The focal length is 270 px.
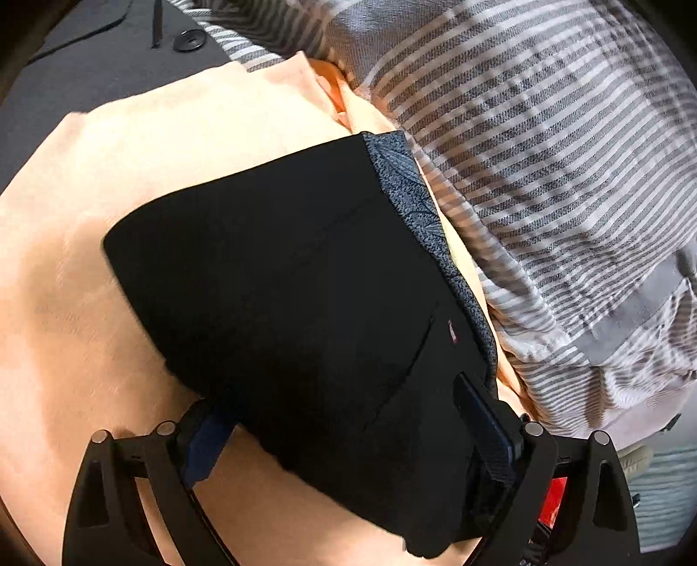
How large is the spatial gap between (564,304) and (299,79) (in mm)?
327

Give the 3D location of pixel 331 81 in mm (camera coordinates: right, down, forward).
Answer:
(-16, -168, 161)

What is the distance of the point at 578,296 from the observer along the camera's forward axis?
0.218 m

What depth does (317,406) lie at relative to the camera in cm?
11.6

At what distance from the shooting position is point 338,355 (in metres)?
0.126

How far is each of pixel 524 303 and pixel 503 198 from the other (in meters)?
0.109

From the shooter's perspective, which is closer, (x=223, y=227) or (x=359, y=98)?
(x=223, y=227)

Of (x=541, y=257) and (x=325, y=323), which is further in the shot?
(x=541, y=257)

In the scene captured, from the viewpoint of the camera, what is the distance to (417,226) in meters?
0.170

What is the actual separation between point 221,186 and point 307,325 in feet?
0.238

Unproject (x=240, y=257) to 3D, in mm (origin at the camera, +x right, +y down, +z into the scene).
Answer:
(-45, -16, 103)

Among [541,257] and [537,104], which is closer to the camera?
[537,104]

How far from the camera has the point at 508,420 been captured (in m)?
0.072

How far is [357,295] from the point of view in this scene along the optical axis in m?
0.139

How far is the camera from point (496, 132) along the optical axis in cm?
15.2

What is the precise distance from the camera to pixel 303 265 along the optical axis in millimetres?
121

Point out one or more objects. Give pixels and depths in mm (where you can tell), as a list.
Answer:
- peach cloth [87,305]
- pants [305,296]: 120 mm
- dark grey buttoned garment [109,48]

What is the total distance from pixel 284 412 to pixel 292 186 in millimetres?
104
